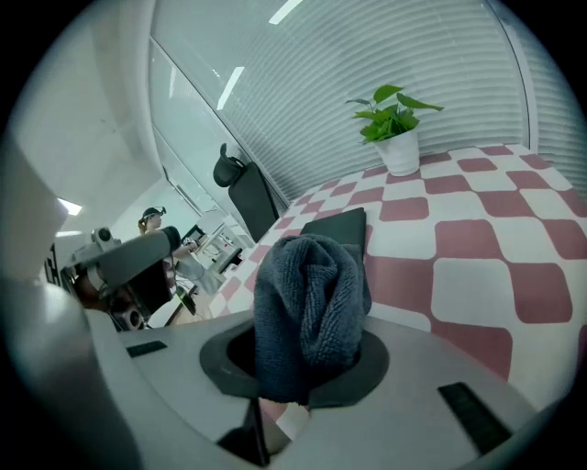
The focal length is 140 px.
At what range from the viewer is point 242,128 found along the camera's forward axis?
0.594 m

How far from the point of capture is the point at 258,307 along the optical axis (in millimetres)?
66

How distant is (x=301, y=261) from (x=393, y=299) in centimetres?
12.8

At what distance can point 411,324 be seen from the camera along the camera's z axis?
94 millimetres

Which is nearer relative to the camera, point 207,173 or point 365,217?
point 365,217

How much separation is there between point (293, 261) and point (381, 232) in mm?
191

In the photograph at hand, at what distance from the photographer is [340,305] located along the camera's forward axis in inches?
2.41

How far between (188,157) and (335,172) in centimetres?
149.0

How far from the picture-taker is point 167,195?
8.675ft

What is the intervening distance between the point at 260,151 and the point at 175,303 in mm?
4002

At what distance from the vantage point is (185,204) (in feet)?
9.591

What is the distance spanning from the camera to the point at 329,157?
0.492 metres

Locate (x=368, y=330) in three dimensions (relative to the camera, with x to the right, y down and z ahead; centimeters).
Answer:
(4.0, 5.3, 6.1)

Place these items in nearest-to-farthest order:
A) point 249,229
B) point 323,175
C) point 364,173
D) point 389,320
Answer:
1. point 389,320
2. point 364,173
3. point 323,175
4. point 249,229

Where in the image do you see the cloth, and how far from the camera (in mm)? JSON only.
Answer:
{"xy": [308, 290], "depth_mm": 65}

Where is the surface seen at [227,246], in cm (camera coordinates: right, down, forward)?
(-67.3, 12.1, 132.0)

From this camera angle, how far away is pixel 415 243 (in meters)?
0.150

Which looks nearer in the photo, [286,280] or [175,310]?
[286,280]
